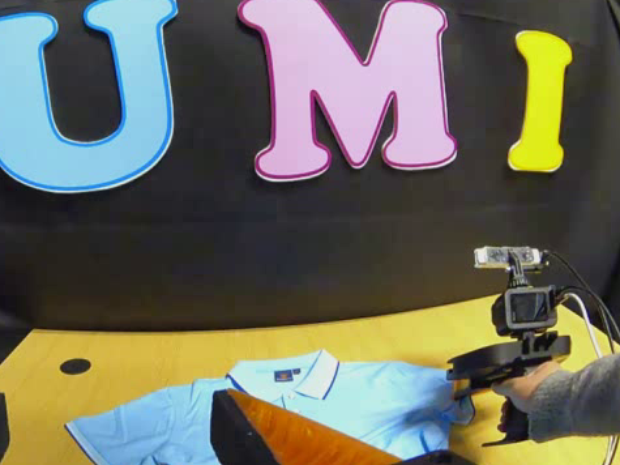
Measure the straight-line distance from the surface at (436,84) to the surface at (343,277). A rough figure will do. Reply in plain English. Straight-line distance, the surface at (436,84) to the surface at (343,277): 39 cm.
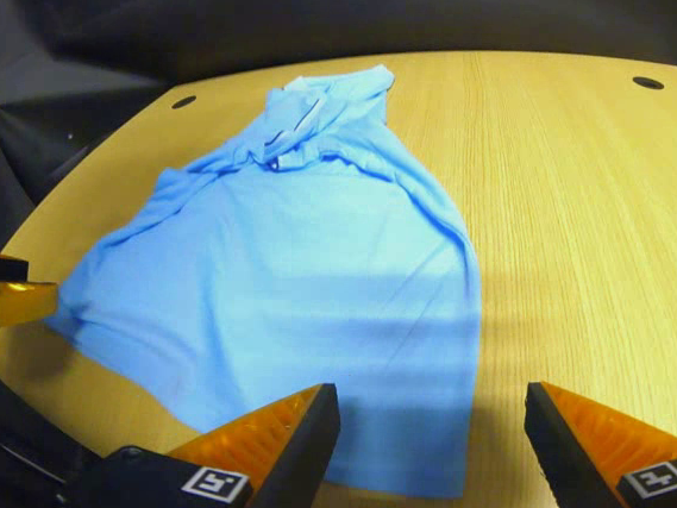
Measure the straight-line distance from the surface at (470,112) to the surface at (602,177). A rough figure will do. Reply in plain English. Straight-line distance, the surface at (470,112) to the surface at (602,177): 19 cm.
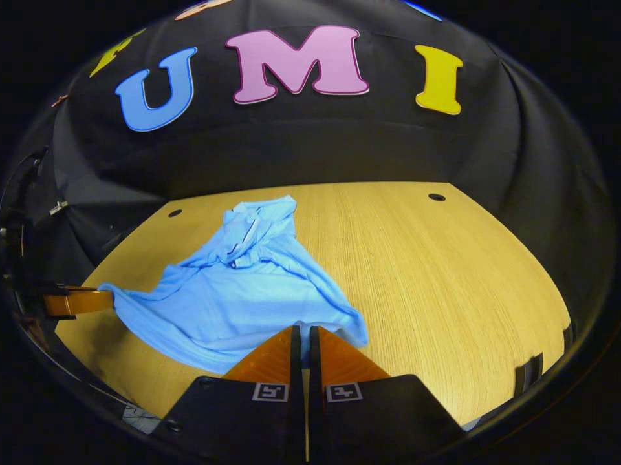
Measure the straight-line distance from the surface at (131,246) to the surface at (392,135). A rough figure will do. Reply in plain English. Straight-line distance, the surface at (131,246) to the surface at (392,135): 88 cm.
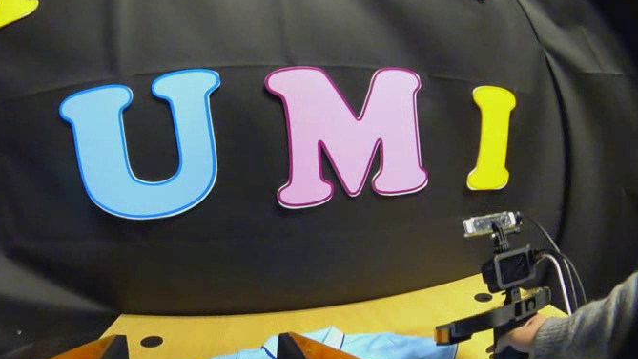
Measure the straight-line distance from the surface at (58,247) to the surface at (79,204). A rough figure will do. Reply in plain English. Straight-line distance, the surface at (58,247) to the surface at (79,204): 14 cm.
